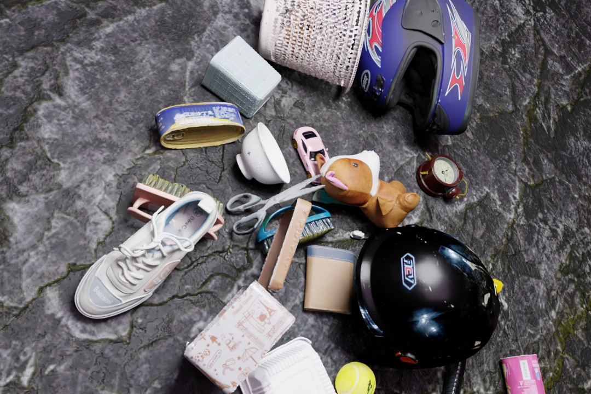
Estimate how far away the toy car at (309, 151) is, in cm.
97.6
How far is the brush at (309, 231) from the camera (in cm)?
88.4
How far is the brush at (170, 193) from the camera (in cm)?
80.6
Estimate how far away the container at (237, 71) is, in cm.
94.3
